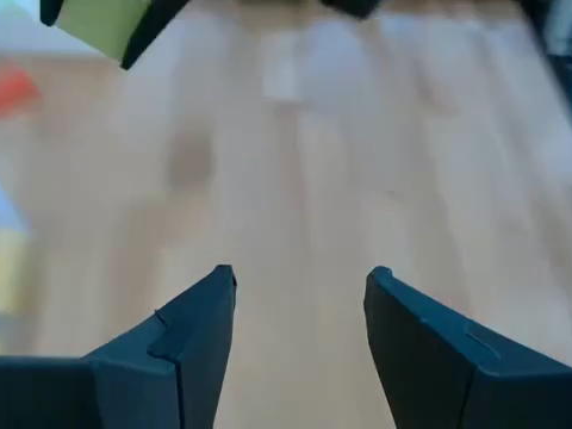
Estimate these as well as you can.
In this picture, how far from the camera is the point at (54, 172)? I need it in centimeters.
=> 37.0 centimeters
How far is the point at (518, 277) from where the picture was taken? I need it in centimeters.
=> 37.9 centimeters
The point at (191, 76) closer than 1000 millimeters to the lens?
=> yep
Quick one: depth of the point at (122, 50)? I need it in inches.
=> 7.3 inches
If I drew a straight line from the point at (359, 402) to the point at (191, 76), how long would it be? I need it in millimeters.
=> 383 millimeters
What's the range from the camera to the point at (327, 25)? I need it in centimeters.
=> 52.2 centimeters
